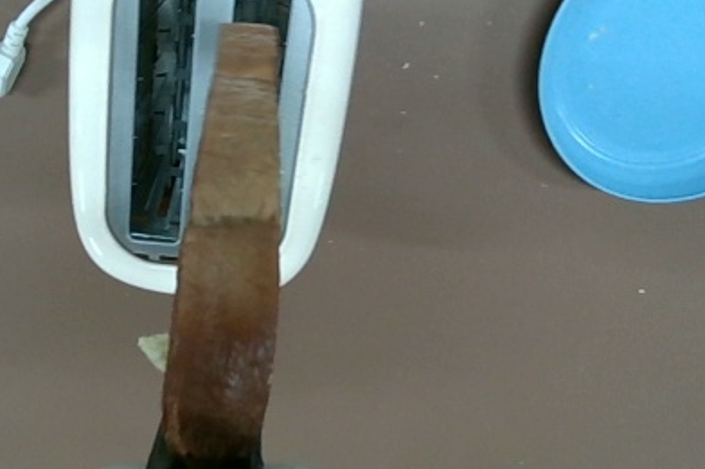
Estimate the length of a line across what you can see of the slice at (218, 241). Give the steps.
True size ≈ 1.8 cm
Edges: (183, 238), (280, 248)
Apparent size = √((280 - 183)² + (248 - 238)²) = 98 px
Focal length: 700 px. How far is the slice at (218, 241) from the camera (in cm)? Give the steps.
Depth = focal length × true size / apparent size = 700 × 1.8 / 98 = 12.9 cm
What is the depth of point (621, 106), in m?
0.478
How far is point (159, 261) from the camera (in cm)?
35.0
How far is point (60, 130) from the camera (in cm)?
49.3
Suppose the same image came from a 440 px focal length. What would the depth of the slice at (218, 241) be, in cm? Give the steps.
Depth = focal length × true size / apparent size = 440 × 1.8 / 98 = 8.1 cm
